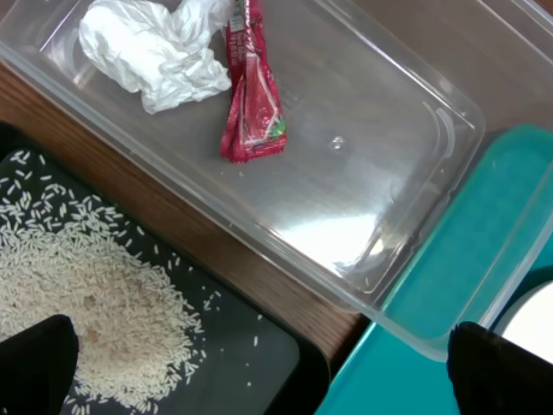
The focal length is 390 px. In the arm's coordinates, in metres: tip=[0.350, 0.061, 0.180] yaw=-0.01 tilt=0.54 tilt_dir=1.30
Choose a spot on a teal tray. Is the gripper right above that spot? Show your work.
Teal tray: pixel (390, 380)
Going straight down, the gripper lands at: (223, 264)
Offset right in the picture ≈ 0.125 m
Offset up in the picture ≈ -0.086 m
Picture right, in the arm's axes = (cos(yaw), sin(yaw)) = (cos(-0.01), sin(-0.01)) = (1.000, -0.010)
Picture up, in the arm's axes = (-sin(yaw), cos(yaw)) = (0.010, 1.000)
Move = offset right × picture right + offset up × picture up = 0.125 × (1.000, -0.010) + (-0.086) × (0.010, 1.000) = (0.124, -0.087) m
New position = tip + move = (0.350, 0.061) + (0.124, -0.087) = (0.474, -0.026) m
Length of the move = √(0.124² + (-0.087)²) = 0.151 m
Lined up (within 0.02 m)? 0.151 ≥ 0.02, so no
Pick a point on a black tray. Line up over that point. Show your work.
Black tray: pixel (289, 360)
Going straight down, the gripper lands at: (223, 264)
Offset right in the picture ≈ 0.049 m
Offset up in the picture ≈ -0.068 m
Picture right, in the arm's axes = (cos(yaw), sin(yaw)) = (cos(-0.01), sin(-0.01)) = (1.000, -0.010)
Picture up, in the arm's axes = (-sin(yaw), cos(yaw)) = (0.010, 1.000)
Move = offset right × picture right + offset up × picture up = 0.049 × (1.000, -0.010) + (-0.068) × (0.010, 1.000) = (0.048, -0.068) m
New position = tip + move = (0.350, 0.061) + (0.048, -0.068) = (0.398, -0.007) m
Length of the move = √(0.048² + (-0.068)²) = 0.083 m
Lined up to begin with (within 0.02 m)? 0.083 ≥ 0.02, so no
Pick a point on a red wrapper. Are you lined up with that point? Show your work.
Red wrapper: pixel (256, 131)
Going straight down, the gripper lands at: (223, 264)
Offset right in the picture ≈ 0.017 m
Offset up in the picture ≈ 0.087 m
Picture right, in the arm's axes = (cos(yaw), sin(yaw)) = (cos(-0.01), sin(-0.01)) = (1.000, -0.010)
Picture up, in the arm's axes = (-sin(yaw), cos(yaw)) = (0.010, 1.000)
Move = offset right × picture right + offset up × picture up = 0.017 × (1.000, -0.010) + 0.087 × (0.010, 1.000) = (0.018, 0.087) m
New position = tip + move = (0.350, 0.061) + (0.018, 0.087) = (0.368, 0.148) m
Length of the move = √(0.018² + 0.087²) = 0.089 m
Lined up (within 0.02 m)? 0.089 ≥ 0.02, so no
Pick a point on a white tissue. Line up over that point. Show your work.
White tissue: pixel (144, 42)
Going straight down, the gripper lands at: (223, 264)
Offset right in the picture ≈ -0.050 m
Offset up in the picture ≈ 0.131 m
Picture right, in the arm's axes = (cos(yaw), sin(yaw)) = (cos(-0.01), sin(-0.01)) = (1.000, -0.010)
Picture up, in the arm's axes = (-sin(yaw), cos(yaw)) = (0.010, 1.000)
Move = offset right × picture right + offset up × picture up = -0.050 × (1.000, -0.010) + 0.131 × (0.010, 1.000) = (-0.049, 0.132) m
New position = tip + move = (0.350, 0.061) + (-0.049, 0.132) = (0.301, 0.193) m
Length of the move = √((-0.049)² + 0.132²) = 0.141 m
Lined up to begin with (within 0.02 m)? 0.141 ≥ 0.02, so no
